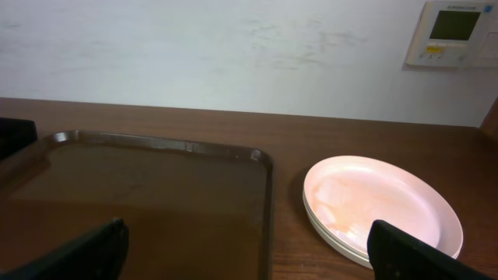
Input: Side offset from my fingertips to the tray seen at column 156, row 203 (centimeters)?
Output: Left by 12.2 cm
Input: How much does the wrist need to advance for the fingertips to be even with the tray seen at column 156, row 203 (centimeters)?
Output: 19.8 cm
